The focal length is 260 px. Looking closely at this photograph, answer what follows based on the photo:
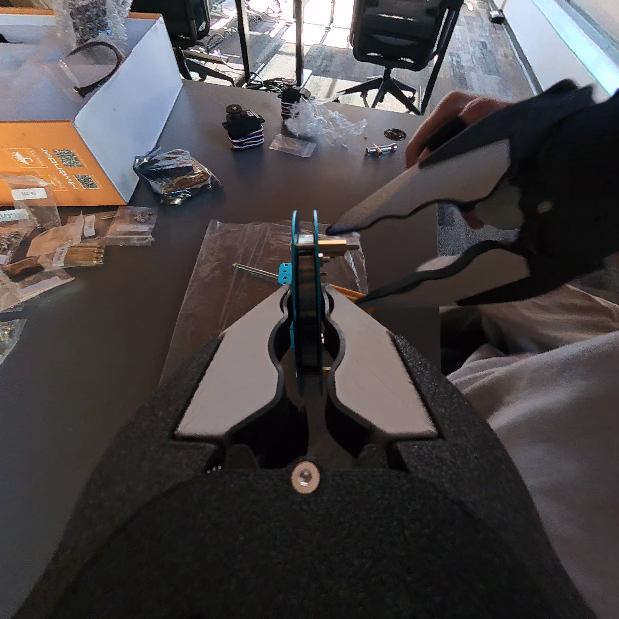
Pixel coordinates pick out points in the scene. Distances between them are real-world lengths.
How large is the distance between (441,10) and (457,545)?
2242 mm

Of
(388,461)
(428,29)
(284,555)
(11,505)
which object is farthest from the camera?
(428,29)

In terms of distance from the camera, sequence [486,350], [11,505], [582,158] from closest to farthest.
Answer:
[582,158], [11,505], [486,350]

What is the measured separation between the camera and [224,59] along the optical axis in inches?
91.48

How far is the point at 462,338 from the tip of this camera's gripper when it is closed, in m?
0.332

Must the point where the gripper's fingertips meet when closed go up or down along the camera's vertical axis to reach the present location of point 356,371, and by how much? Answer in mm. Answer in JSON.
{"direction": "down", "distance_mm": 34}

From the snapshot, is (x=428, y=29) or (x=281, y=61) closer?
(x=428, y=29)

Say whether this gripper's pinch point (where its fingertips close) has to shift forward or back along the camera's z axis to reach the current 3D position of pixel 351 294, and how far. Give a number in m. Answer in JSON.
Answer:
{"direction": "forward", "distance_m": 0.087}

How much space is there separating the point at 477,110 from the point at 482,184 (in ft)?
0.169

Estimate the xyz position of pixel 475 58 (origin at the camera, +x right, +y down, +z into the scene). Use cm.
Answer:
(169.9, -256.6, 265.5)

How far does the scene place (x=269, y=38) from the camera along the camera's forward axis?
269.9 centimetres

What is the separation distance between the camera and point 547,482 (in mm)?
152

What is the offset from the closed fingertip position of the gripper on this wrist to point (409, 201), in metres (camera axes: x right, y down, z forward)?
(0.057, -0.047, -0.006)

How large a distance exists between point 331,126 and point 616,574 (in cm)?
48.5

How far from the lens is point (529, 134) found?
0.406 ft

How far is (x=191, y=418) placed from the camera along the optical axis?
67mm

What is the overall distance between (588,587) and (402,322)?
173 mm

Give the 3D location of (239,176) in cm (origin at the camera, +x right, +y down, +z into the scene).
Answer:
(-9.2, -17.4, 34.0)

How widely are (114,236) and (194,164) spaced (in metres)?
0.130

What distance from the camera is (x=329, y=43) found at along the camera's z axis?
2696 millimetres

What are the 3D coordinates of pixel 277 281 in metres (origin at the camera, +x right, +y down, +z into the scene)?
(-0.032, -0.027, 0.258)

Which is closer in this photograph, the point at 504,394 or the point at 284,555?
the point at 284,555

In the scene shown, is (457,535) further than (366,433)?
No

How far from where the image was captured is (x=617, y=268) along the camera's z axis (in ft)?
4.167

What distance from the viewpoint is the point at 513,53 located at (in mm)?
2765

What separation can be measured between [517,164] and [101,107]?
36.7 centimetres

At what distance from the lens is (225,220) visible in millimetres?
299
